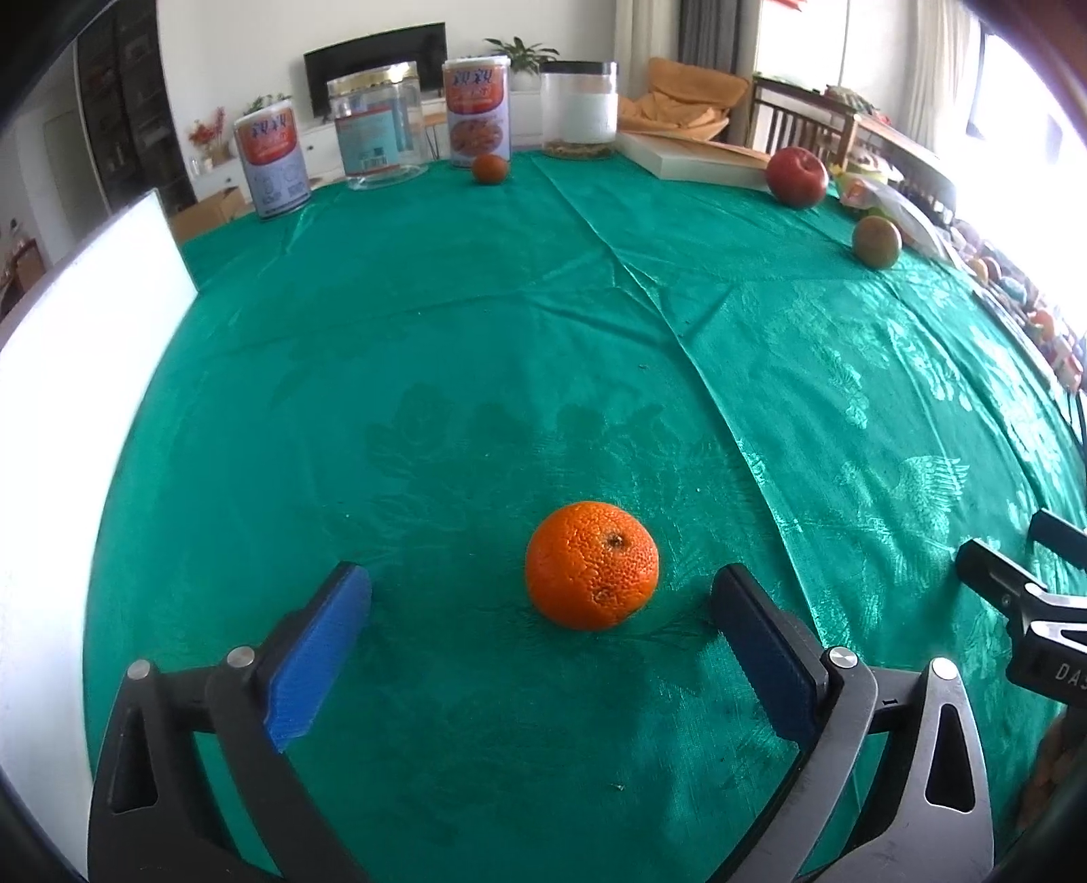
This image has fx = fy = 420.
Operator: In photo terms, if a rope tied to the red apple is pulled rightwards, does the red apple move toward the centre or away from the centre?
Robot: away from the centre
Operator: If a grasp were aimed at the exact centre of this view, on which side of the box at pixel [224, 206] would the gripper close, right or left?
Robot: right
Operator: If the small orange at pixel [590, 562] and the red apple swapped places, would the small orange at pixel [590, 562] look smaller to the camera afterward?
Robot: yes
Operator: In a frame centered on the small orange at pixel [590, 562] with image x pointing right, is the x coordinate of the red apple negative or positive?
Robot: positive
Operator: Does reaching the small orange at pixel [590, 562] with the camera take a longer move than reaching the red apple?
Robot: no
